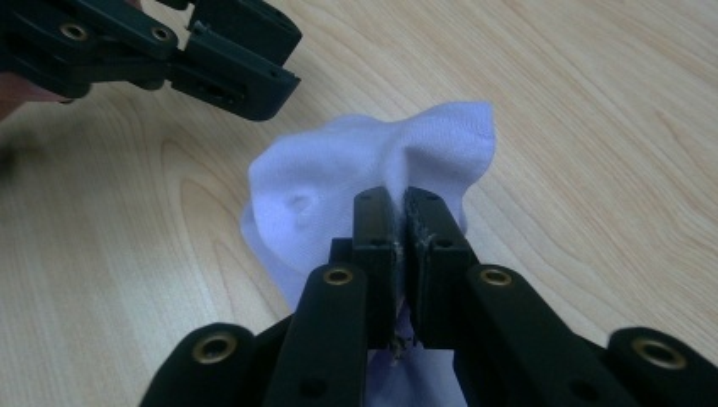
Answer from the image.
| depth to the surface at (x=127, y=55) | 11.5 cm |
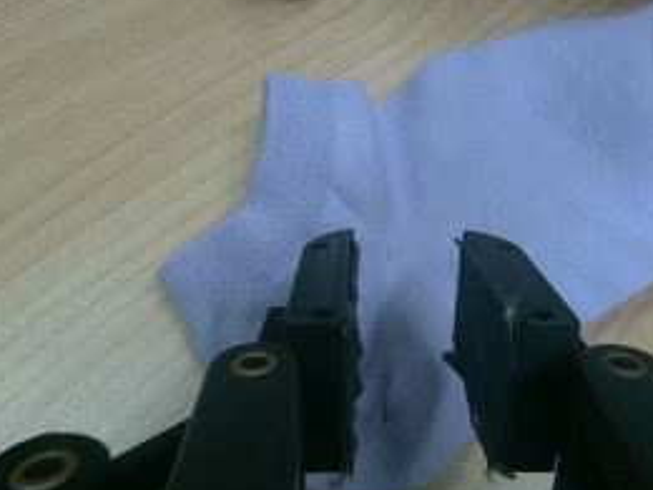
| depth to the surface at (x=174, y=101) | 15.5 cm |
